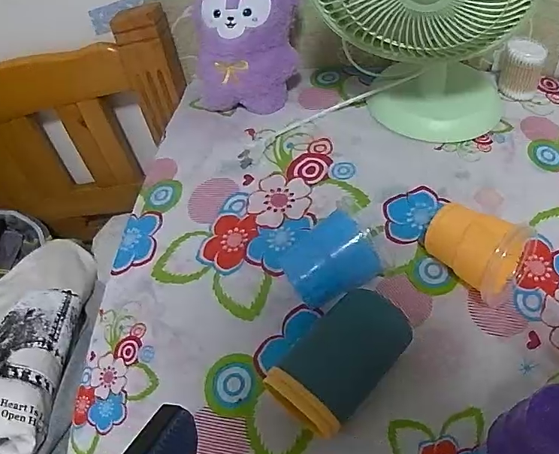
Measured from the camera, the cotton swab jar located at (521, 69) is 0.520m away.
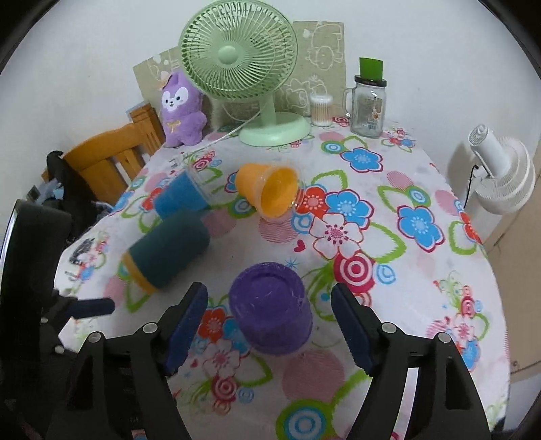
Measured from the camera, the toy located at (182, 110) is 0.430m away.
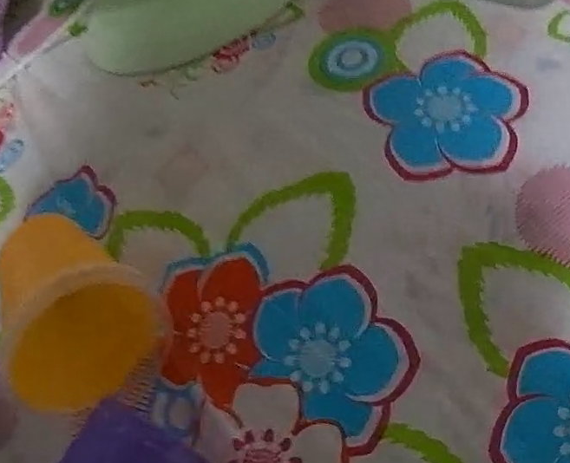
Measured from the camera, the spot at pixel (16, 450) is 0.235m away.
